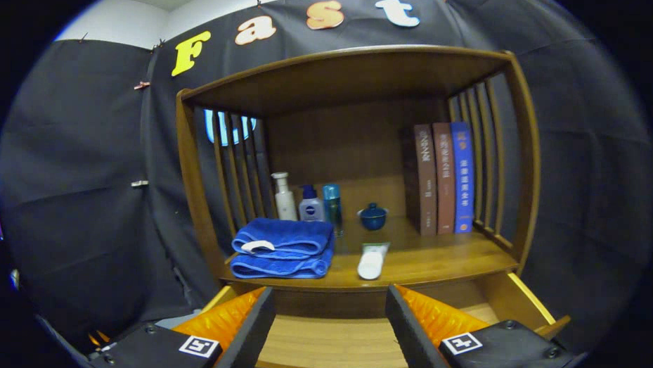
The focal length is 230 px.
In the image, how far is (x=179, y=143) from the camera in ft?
1.07

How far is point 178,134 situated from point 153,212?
101.9 centimetres

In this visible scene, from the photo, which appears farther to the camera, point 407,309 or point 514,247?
point 514,247

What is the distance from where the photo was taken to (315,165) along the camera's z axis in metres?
0.64

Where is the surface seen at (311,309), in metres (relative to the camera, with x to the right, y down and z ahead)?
(-0.032, 0.278, 0.385)

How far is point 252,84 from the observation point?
331 mm

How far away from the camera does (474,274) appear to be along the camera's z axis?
0.27 meters

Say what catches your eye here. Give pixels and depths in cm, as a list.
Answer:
- pulled-out drawer (332,348): 27.1 cm
- cabinet (360,77): 36.6 cm
- countertop (431,261): 34.2 cm
- books (445,177): 42.4 cm
- tube (372,261): 34.6 cm
- small lidded pot (373,217): 51.7 cm

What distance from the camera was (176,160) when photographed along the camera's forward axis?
40.94 inches

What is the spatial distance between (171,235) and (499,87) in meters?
1.80

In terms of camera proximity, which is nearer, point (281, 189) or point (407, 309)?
point (407, 309)

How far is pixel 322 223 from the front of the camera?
462 millimetres

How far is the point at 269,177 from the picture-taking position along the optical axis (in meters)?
0.63

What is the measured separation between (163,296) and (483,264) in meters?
1.54

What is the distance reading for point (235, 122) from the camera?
52.1 cm

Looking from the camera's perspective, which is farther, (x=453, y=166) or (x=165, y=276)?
(x=165, y=276)

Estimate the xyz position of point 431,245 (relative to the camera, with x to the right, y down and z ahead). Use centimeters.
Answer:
(20.6, 13.6, 40.0)

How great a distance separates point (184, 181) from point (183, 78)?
1.11m
